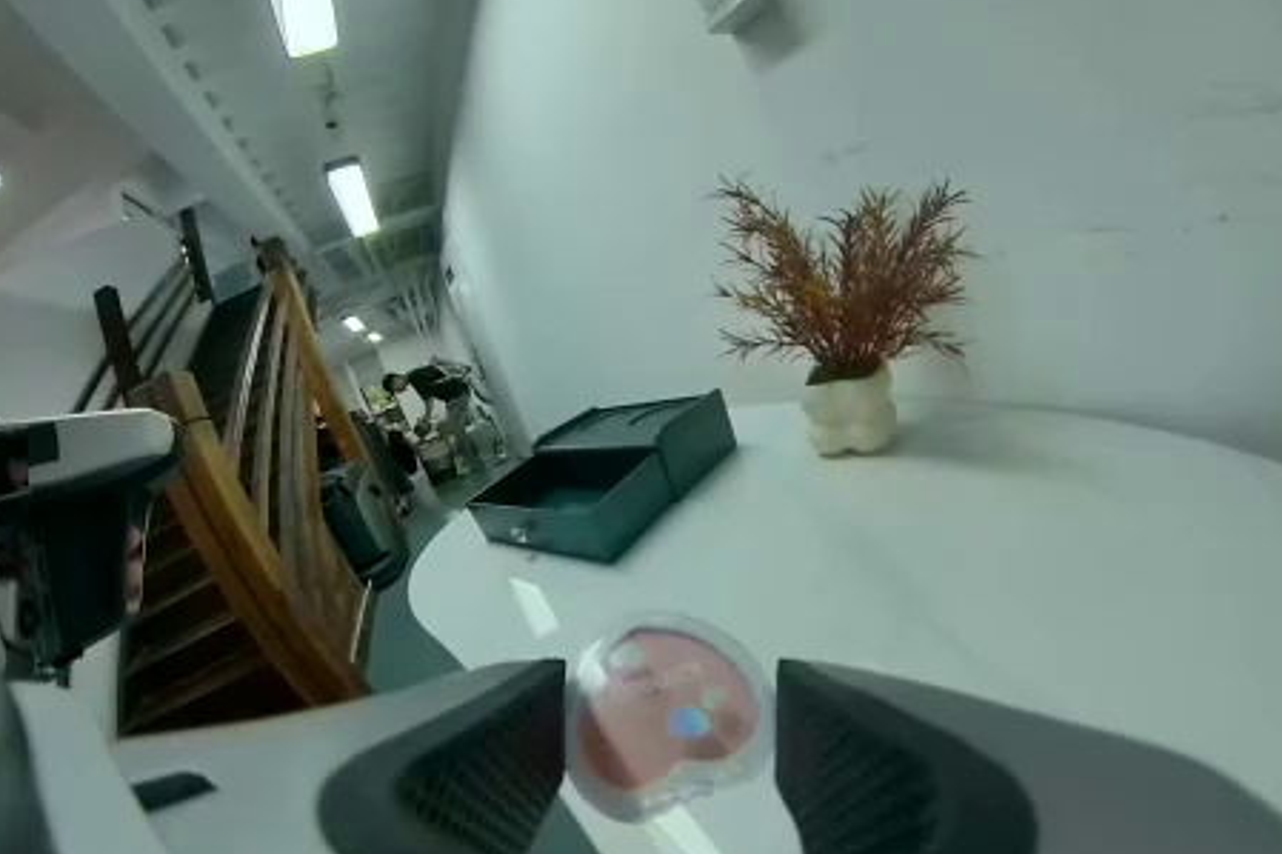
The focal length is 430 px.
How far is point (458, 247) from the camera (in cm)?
275.7
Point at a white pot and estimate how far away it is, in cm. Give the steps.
Location: (849, 412)
Edges: (810, 425), (891, 405)
Span in pixels = sqrt((891 - 810)^2 + (425 - 405)^2) = 83 px
Real span ≈ 8.3 cm
Distance = focal length * real span / span in pixels = 430 * 8.3 / 83 = 43.0 cm
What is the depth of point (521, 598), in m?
0.377
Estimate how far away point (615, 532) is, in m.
0.392
